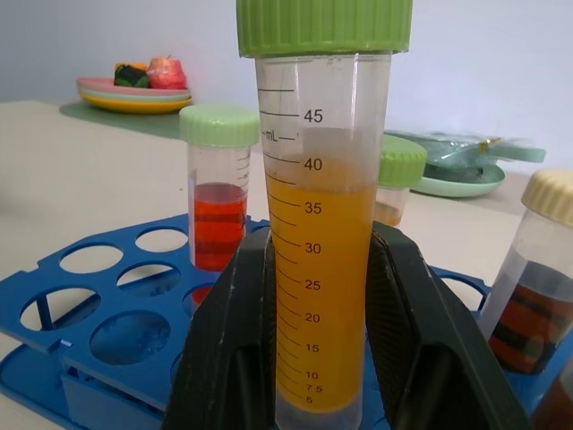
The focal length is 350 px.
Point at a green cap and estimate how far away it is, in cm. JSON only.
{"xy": [277, 27], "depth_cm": 6.1}
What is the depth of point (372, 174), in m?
0.076
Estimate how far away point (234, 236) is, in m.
0.170
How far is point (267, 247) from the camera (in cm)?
8.3
